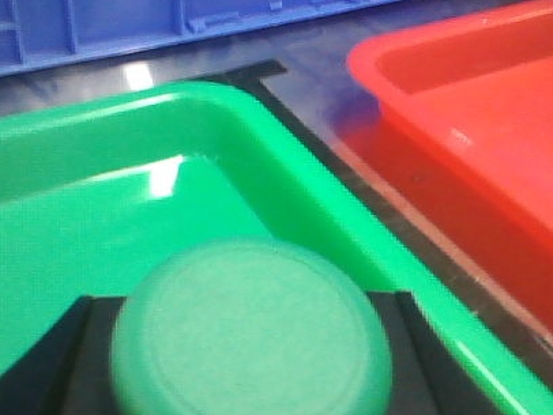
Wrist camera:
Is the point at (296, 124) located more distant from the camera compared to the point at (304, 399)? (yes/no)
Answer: Yes
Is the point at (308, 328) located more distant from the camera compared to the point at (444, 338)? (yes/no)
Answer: No
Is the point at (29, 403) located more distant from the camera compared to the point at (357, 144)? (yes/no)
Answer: No
